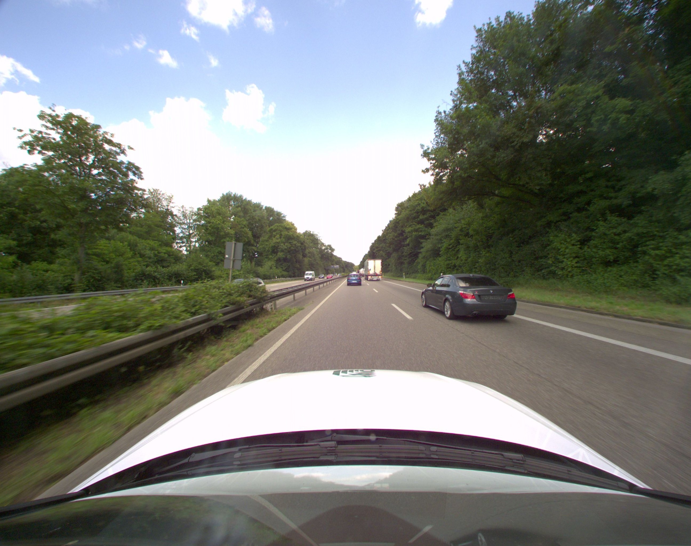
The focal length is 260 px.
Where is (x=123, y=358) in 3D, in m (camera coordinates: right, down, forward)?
(-2.89, 1.10, 3.29)

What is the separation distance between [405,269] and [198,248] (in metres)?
45.0

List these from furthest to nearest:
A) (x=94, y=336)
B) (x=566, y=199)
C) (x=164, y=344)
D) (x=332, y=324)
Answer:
(x=566, y=199) > (x=332, y=324) > (x=164, y=344) > (x=94, y=336)

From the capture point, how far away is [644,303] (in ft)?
30.0

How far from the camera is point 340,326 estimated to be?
23.9 feet

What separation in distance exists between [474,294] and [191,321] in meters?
6.57

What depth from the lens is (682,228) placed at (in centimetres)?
1044

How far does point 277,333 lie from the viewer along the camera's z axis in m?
6.56

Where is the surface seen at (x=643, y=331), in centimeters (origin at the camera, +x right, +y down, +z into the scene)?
(703, 142, 620)

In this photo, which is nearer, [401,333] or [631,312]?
[401,333]

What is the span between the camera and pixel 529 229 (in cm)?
1818

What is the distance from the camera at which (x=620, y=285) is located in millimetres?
11203

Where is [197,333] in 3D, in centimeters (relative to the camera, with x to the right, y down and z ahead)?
(-323, 129, 546)

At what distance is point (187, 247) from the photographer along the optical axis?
52.9 m

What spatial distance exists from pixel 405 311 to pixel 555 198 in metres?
14.5

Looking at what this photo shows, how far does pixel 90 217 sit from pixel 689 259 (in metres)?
31.2

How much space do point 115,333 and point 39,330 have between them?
771mm

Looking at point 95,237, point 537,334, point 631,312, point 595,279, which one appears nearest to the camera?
point 537,334

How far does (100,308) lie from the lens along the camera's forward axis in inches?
151

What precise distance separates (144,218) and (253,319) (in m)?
50.4

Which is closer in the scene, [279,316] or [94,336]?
[94,336]

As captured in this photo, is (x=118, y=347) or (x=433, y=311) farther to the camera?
(x=433, y=311)

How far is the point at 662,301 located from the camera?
28.3 ft
